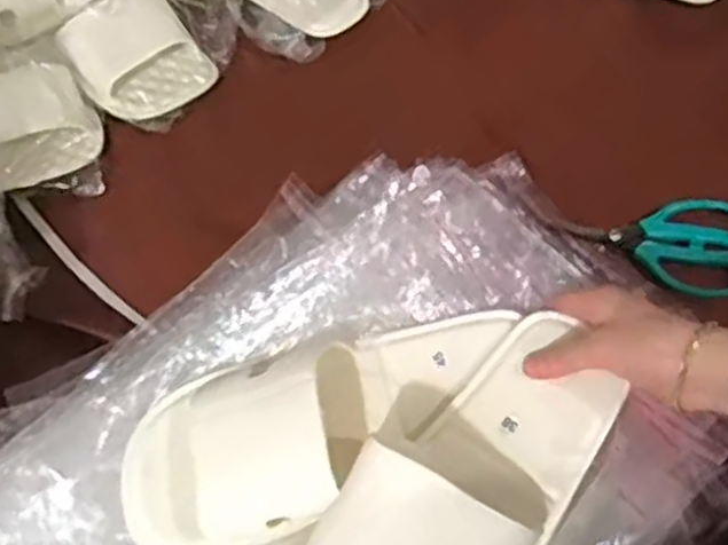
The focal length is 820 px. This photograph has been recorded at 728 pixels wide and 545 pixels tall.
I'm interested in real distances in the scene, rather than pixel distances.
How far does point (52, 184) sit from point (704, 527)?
57.9cm

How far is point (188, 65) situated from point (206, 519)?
17.57 inches

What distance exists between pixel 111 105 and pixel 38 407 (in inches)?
12.13

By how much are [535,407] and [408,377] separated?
8.8 centimetres

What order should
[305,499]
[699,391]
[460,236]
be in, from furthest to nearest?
1. [460,236]
2. [305,499]
3. [699,391]

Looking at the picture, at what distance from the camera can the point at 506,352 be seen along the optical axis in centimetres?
54.9

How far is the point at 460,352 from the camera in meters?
0.557

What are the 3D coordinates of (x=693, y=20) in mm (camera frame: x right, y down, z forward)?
(341, -261, 789)

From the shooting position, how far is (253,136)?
2.455ft

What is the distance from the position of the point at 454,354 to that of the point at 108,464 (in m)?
0.232

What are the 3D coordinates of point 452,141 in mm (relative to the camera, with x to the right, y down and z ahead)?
(81, -115, 710)

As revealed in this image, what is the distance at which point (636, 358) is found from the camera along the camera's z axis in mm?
466

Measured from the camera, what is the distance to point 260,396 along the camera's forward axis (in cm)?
52.2

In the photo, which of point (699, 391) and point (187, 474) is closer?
point (699, 391)

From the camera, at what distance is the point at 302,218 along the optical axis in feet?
2.002

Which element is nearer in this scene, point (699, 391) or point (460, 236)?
point (699, 391)

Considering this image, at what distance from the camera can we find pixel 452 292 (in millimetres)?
575

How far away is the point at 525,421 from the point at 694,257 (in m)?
0.189

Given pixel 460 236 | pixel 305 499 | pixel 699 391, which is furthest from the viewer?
pixel 460 236

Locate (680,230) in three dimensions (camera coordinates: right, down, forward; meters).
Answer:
(0.244, -0.032, 0.595)

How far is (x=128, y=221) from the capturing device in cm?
72.8

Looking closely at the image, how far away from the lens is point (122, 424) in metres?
0.571
